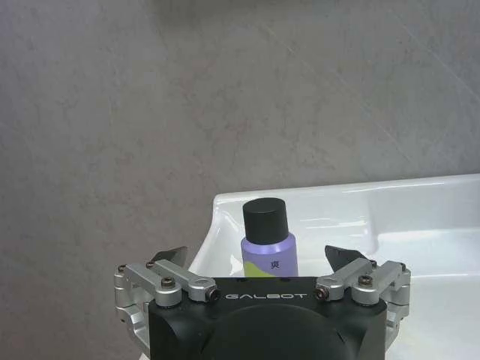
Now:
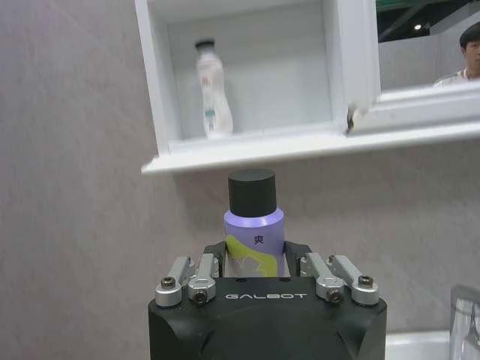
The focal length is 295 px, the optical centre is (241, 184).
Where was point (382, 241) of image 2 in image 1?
[437, 29]
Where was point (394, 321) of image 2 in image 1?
[442, 159]
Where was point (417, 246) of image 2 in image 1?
out of view
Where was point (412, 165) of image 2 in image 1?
out of view
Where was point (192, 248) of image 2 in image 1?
[159, 54]
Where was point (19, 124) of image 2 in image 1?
out of view
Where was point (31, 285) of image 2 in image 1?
out of view
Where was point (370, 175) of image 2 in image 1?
out of view
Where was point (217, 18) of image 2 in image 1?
out of view
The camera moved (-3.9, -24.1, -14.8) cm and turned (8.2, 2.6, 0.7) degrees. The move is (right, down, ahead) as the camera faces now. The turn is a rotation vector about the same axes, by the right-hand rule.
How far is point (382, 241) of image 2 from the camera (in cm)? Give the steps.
In image 1: (437, 29)
Lens distortion: small
Without the rotation = (437, 29) rotated by (-8.2, -2.6, -0.7) degrees = (406, 81)
Disparity in y = 81 - 241 = -160 px
Pixels from centre = 81 - 184 = -103 px
Depth = (focal length × move down - pixels from centre × move ahead) / disparity = (295 × (-24.1) - (-103) × (-14.8)) / (-160) = (-7109.5 - 1524.4) / (-160) = -8633.9 / (-160) = 54.0 cm
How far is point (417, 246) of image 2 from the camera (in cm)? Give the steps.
In image 1: out of view, so can't triangulate
Depth ≈ 53.0 cm
